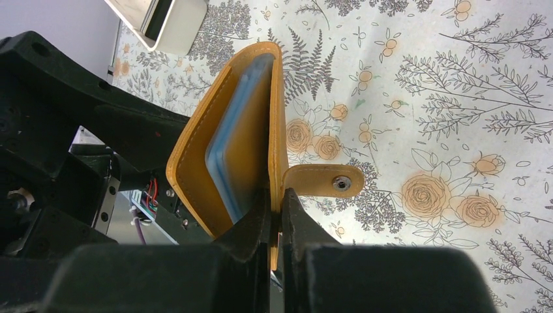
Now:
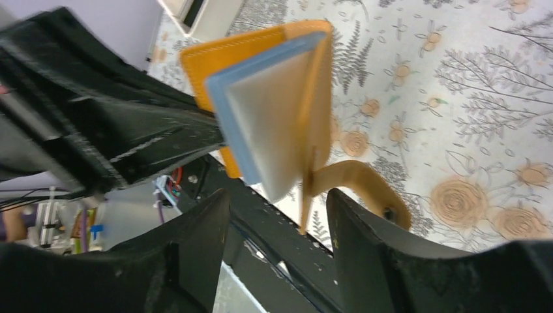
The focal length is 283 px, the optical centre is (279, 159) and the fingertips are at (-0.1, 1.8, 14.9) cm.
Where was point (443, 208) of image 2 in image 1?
[413, 202]
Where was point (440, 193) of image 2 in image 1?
[409, 188]
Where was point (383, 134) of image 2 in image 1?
[353, 136]
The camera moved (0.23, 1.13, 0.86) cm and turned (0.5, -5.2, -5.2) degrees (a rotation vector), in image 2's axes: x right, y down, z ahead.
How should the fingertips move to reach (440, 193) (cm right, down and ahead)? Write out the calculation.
In image 1: (409, 188)
Lens distortion: small
With the camera's turn undone = (409, 188) rotated by (-0.5, 5.2, 5.2) degrees = (438, 205)
Shift in y = 205 - 193 = 12 px
Pixels from centre = 205 - 159 = 46 px
Depth = (focal length * move down - pixels from centre * move ahead) / shift = (283 * 1.13 - 46 * 0.86) / 12 = (319.79 - 39.56) / 12 = 280.23 / 12 = 23.4 cm
Right of the camera = (x - centre x) * depth / focal length = (440 - 279) * 23.4 / 283 = 13.3 cm
Down from the camera = (y - centre y) * depth / focal length = (193 - 159) * 23.4 / 283 = 2.8 cm
Offset = (right, down, depth) - fingertips = (13.3, 2.8, 23.4) - (-0.1, 1.8, 14.9) = (13.4, 1.0, 8.5) cm
If I closed now, would that point be between the fingertips? no
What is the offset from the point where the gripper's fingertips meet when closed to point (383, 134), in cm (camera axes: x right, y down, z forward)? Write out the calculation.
In image 1: (353, 136)
Lens distortion: small
With the camera's turn undone = (353, 136) rotated by (-0.5, 5.2, 5.2) degrees = (383, 146)
Shift in y = 146 - 134 = 12 px
Pixels from centre = 146 - 159 = -13 px
Depth = (focal length * move down - pixels from centre * move ahead) / shift = (283 * 1.13 - (-13) * 0.86) / 12 = (319.79 - (-11.18)) / 12 = 330.97 / 12 = 27.6 cm
Right of the camera = (x - centre x) * depth / focal length = (383 - 279) * 27.6 / 283 = 10.1 cm
Down from the camera = (y - centre y) * depth / focal length = (134 - 159) * 27.6 / 283 = -2.4 cm
Offset = (right, down, depth) - fingertips = (10.1, -2.4, 27.6) - (-0.1, 1.8, 14.9) = (10.2, -4.2, 12.7) cm
If I closed now, would that point be between the fingertips? no
